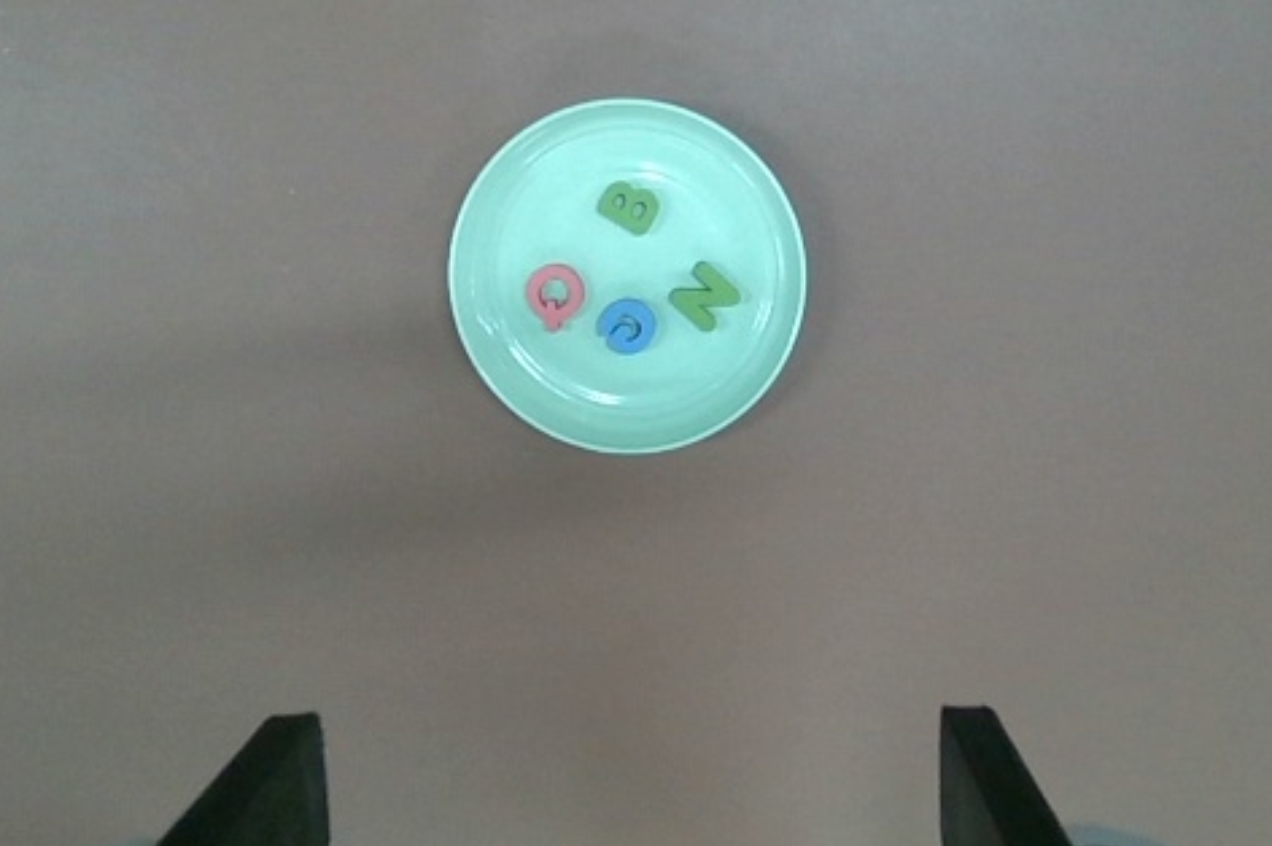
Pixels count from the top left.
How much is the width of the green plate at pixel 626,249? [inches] 7.8 inches
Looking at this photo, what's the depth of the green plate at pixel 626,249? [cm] 59.7 centimeters
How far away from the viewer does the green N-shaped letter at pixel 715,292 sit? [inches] 23.5 inches
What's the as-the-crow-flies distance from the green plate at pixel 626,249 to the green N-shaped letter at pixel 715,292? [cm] 5.6 centimeters
